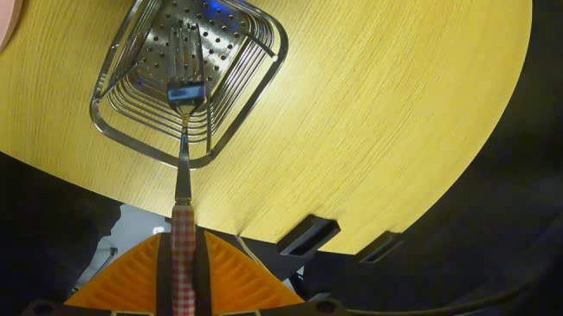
### Which one is closer up, point column 12, row 34 or point column 415, row 110?
point column 12, row 34

### Is point column 378, row 173 nearer the camera than point column 3, row 105, or is it the reverse?
point column 3, row 105

### Tell me which of point column 234, row 138 and point column 323, row 230 is more distant from the lens.
point column 323, row 230

### Camera distance of point column 232, row 185 (m)? No need to be exact.
0.29 meters

### How far are point column 12, row 34 and point column 415, row 110 from each other (m)? No need to be exact.
0.41 meters

